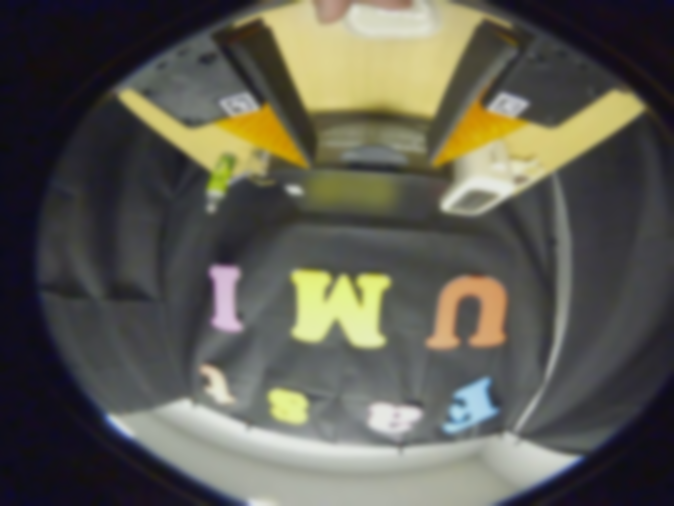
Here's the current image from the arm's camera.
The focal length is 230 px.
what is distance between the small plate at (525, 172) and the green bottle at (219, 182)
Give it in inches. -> approximately 33.0 inches
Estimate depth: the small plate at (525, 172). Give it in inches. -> approximately 15.9 inches
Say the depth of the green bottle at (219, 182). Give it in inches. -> approximately 21.3 inches
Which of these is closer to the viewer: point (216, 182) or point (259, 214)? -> point (216, 182)
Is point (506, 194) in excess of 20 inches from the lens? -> no
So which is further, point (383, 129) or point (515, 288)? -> point (515, 288)
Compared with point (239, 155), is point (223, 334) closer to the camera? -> no
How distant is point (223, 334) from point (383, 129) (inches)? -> approximately 38.8 inches
